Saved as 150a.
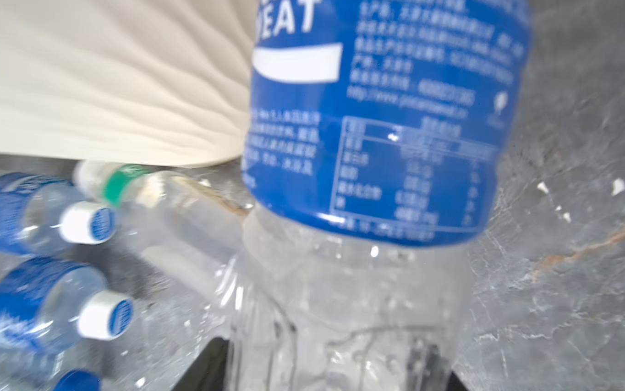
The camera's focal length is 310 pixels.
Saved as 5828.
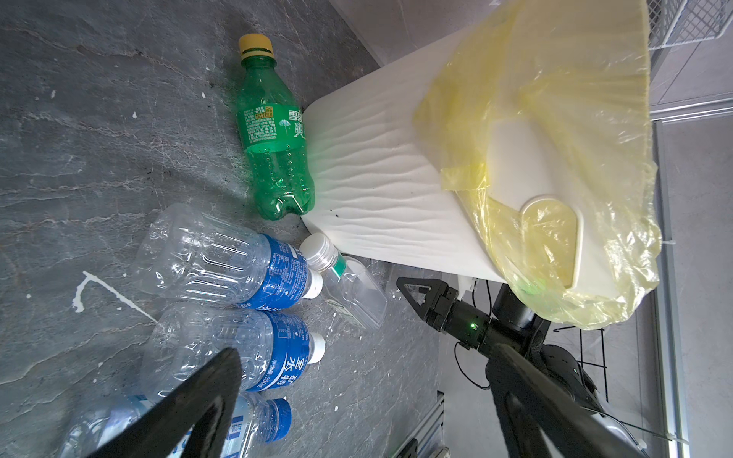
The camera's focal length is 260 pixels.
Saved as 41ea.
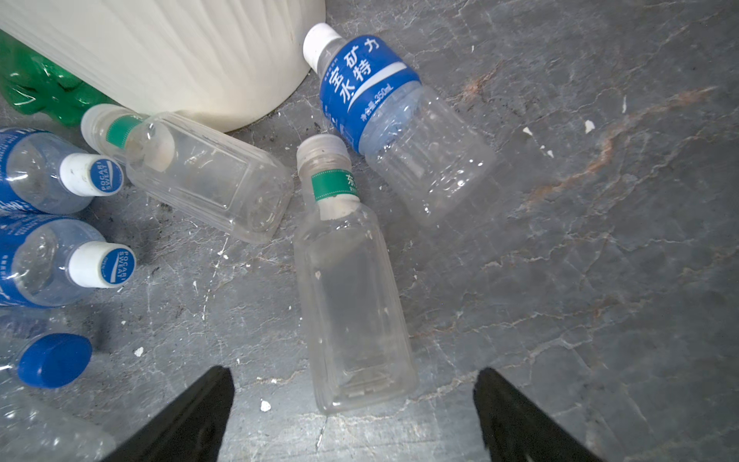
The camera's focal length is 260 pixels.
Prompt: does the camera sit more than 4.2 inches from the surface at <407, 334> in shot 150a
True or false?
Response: False.

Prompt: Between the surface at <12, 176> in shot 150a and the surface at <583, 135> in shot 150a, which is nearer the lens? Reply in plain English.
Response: Should be the surface at <583, 135> in shot 150a.

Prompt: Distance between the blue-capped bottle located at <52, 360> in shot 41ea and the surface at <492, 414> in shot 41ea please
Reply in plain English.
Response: Straight line: 10.4 inches.

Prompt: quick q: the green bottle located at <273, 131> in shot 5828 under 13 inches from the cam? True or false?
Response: True.

